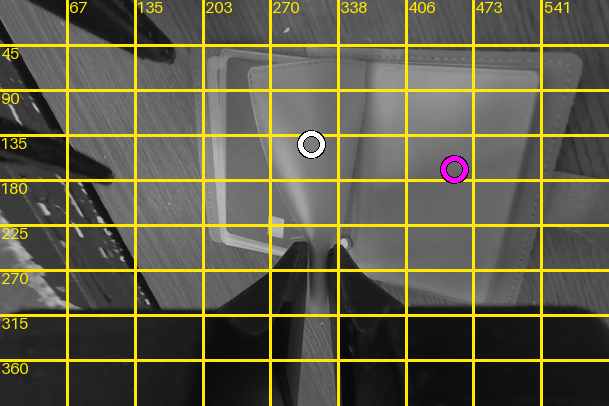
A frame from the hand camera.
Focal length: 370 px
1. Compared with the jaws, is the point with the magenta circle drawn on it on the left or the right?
right
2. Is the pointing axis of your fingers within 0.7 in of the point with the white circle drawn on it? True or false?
false
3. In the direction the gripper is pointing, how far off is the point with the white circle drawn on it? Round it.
1 in
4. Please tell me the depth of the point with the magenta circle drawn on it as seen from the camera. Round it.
6 in
